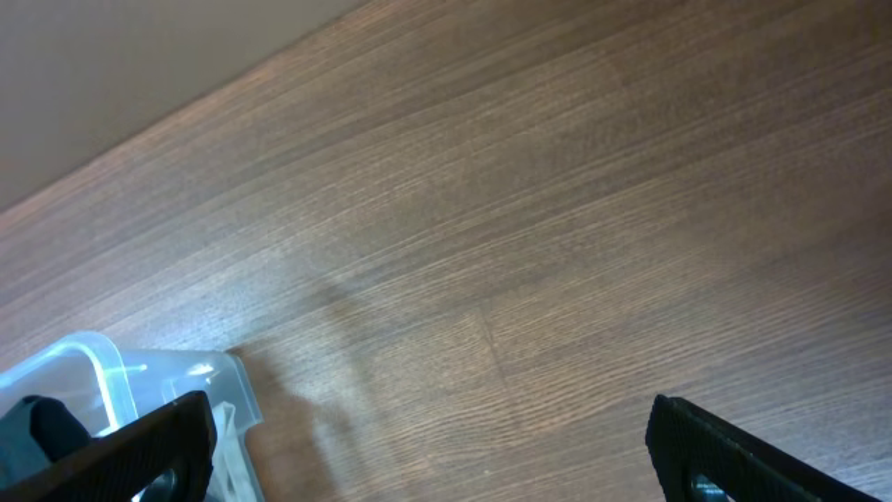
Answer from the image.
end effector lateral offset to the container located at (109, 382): Left by 7.4 in
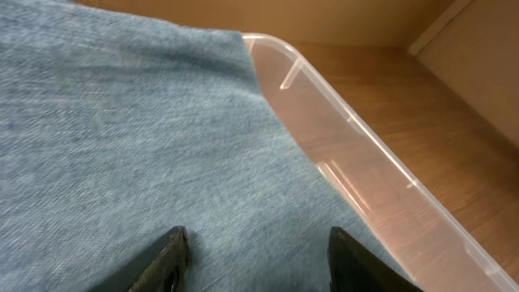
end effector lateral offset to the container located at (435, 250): Right by 7.8 in
